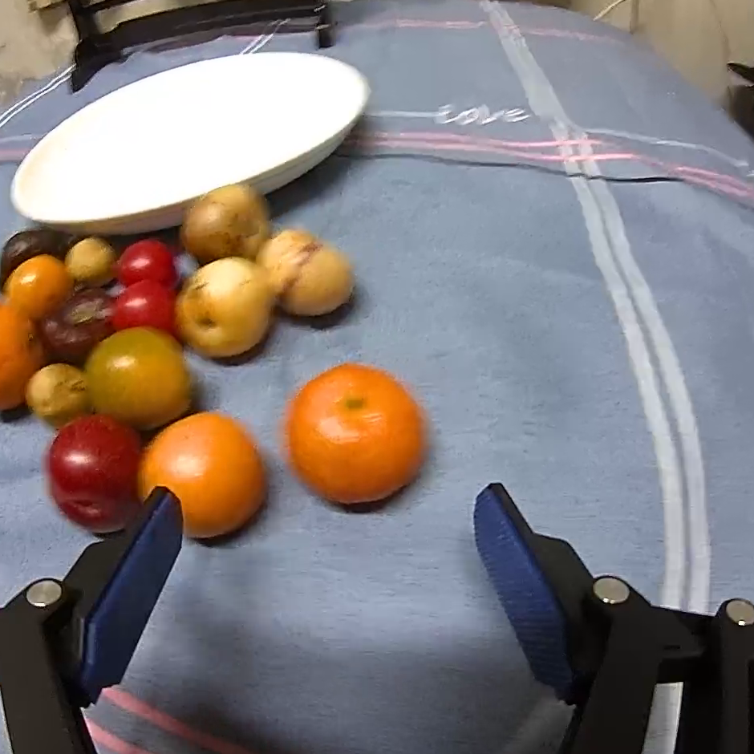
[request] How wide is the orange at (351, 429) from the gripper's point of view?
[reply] Around 42 mm, I'd say.
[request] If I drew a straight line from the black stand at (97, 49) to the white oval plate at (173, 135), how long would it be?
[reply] My estimate is 399 mm.
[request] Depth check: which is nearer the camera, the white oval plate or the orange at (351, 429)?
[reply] Closer: the orange
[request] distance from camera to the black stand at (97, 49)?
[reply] Somewhere near 544 mm.
